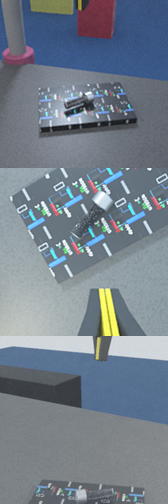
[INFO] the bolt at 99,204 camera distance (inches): 13.0
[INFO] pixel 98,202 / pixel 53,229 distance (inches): 2.9
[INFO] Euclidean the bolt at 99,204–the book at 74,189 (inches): 1.9
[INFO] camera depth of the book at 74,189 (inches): 14.1
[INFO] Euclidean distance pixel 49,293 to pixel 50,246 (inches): 2.7
